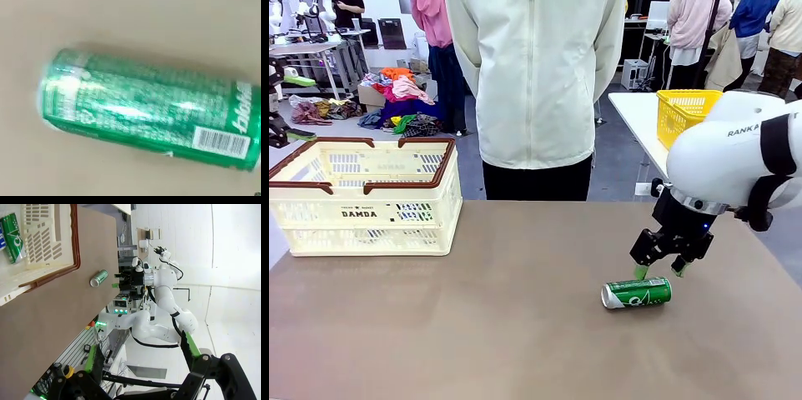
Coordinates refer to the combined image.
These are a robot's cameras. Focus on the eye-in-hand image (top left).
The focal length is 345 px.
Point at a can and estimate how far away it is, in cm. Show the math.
Position in the image: (156, 109)
Opposite edges: (145, 150), (164, 64)
Apparent size = sqrt((164 - 145)^2 + (150 - 64)^2) = 88 px
Physical size: about 5.0 cm
Depth = focal length * physical size / apparent size = 345 * 5.0 / 88 = 19.6 cm
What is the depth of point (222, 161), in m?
0.191
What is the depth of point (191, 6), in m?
0.207
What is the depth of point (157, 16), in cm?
21.2
